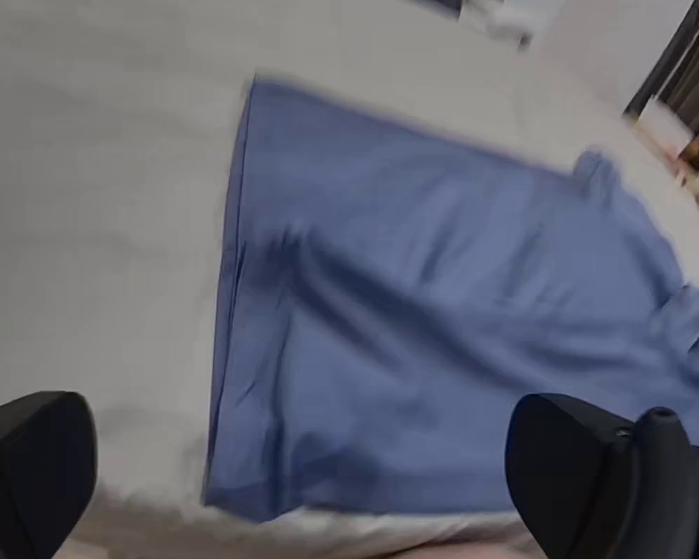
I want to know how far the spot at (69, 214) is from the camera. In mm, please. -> 202 mm.
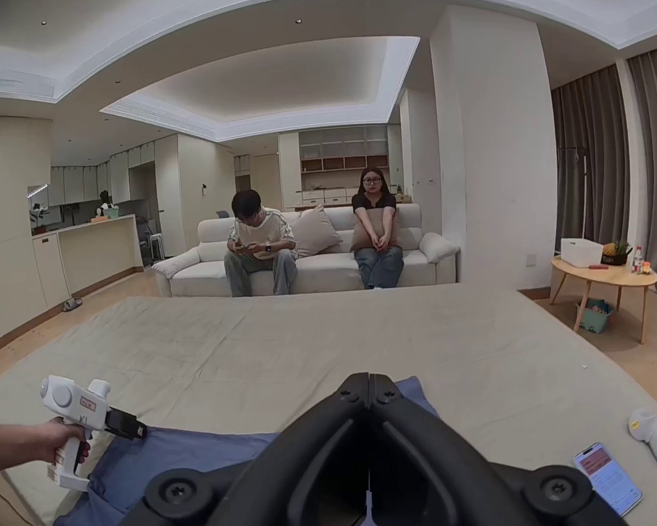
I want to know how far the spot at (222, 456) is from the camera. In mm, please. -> 391 mm.
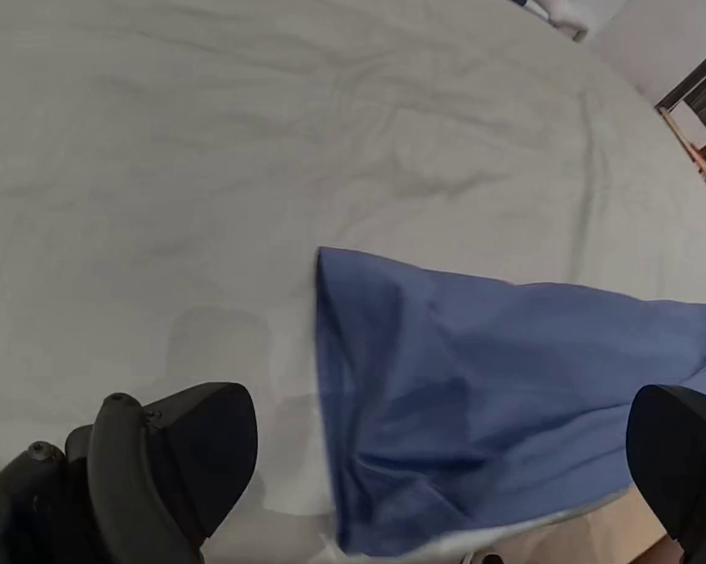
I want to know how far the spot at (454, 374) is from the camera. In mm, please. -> 192 mm.
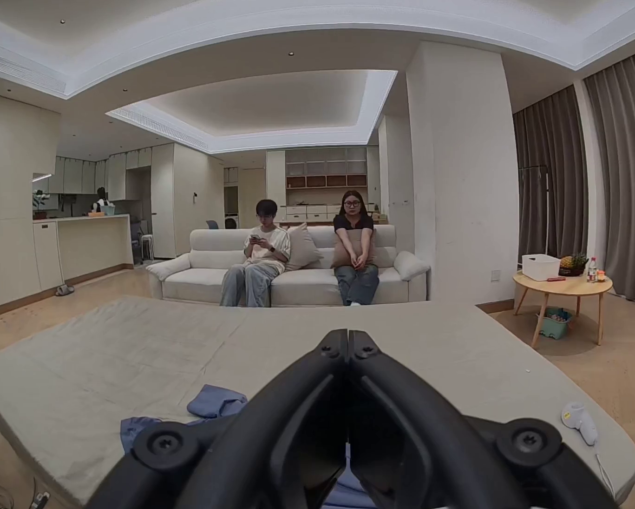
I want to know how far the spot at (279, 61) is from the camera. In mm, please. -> 2025 mm.
